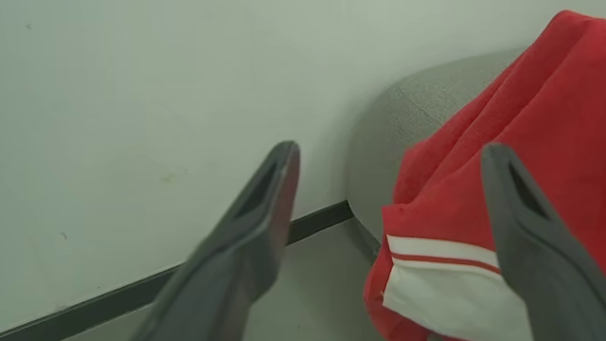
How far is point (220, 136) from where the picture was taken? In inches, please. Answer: 24.9
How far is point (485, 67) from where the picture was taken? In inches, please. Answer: 25.8
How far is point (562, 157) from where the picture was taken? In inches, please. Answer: 8.4
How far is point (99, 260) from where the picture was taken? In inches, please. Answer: 26.0
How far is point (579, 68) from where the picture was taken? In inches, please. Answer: 8.2
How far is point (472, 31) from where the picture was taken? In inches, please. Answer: 30.2
